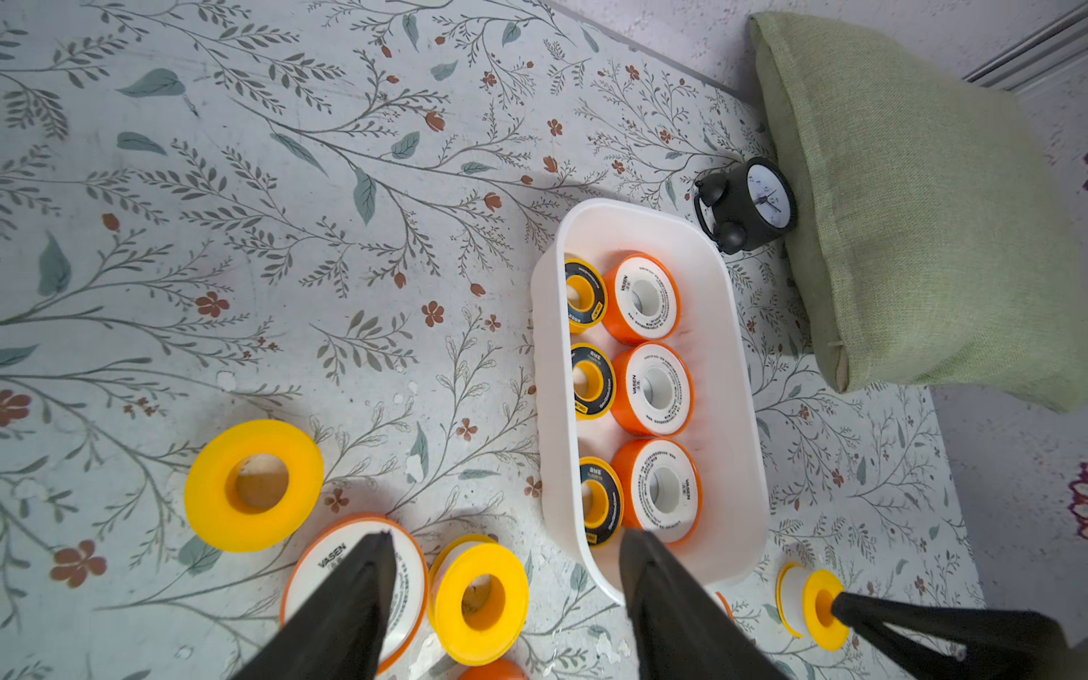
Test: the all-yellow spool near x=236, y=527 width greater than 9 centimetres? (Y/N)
N
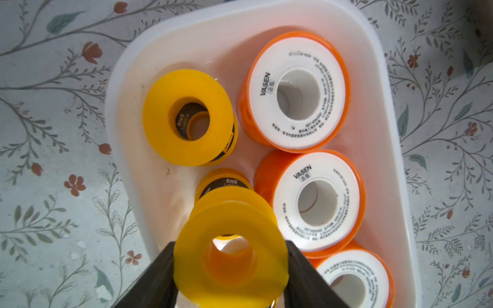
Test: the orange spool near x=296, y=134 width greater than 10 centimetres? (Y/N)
N
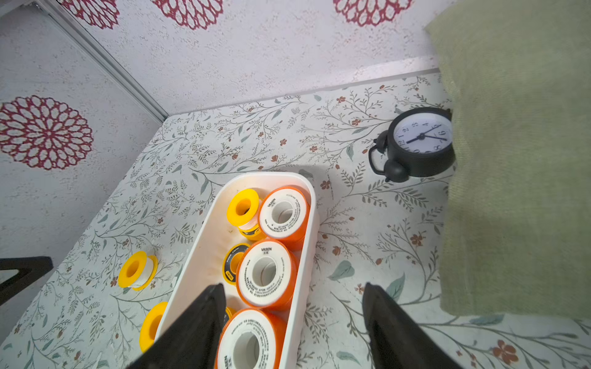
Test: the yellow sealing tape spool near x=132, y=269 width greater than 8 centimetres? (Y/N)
N
